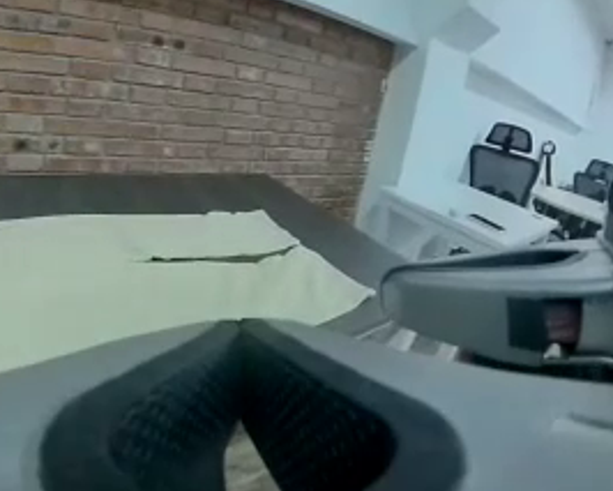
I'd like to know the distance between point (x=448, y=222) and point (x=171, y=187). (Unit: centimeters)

101.3

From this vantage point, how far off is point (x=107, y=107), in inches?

34.1

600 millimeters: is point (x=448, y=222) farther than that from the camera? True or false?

true

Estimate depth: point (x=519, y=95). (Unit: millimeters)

2532

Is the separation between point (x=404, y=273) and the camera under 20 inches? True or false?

true

